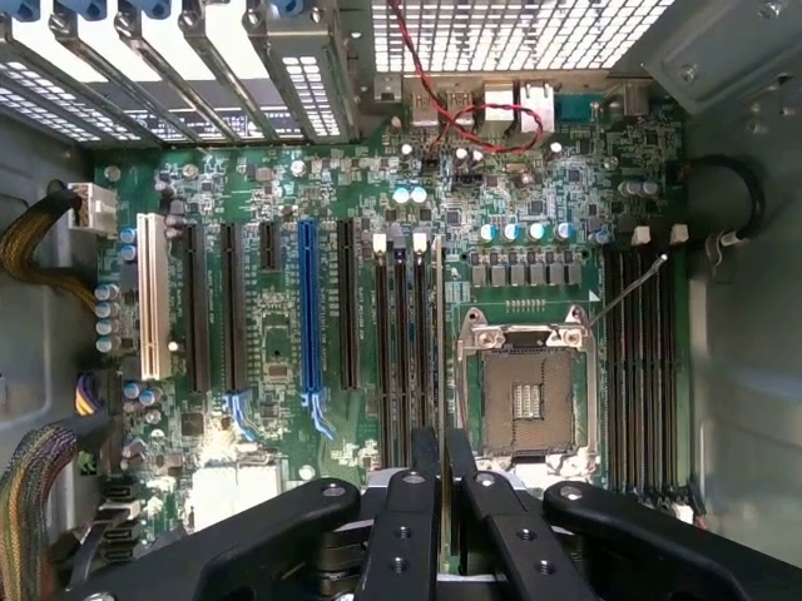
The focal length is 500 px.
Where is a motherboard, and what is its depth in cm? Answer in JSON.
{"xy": [277, 352], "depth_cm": 26.8}
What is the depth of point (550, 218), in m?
0.270
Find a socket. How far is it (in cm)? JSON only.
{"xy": [520, 401], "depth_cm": 26.9}
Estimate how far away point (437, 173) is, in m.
0.269
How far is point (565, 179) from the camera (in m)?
0.270
